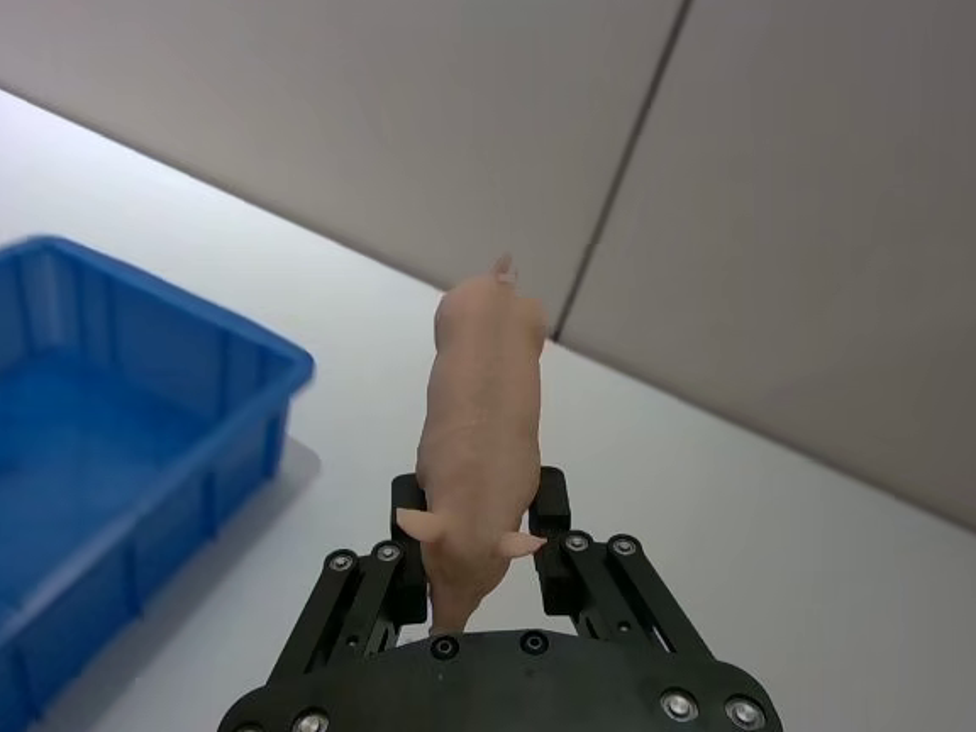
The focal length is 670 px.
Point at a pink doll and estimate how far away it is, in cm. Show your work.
Position in the image: (482, 410)
Edge pixels: (419, 443), (539, 446)
Span in pixels = √((539 − 419)² + (446 − 443)²) = 120 px
Real span ≈ 2.9 cm
Distance = focal length × real span / span in pixels = 670 × 2.9 / 120 = 16.2 cm
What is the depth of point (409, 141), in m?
0.530
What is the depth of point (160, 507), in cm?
24.6
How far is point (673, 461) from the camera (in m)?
0.449
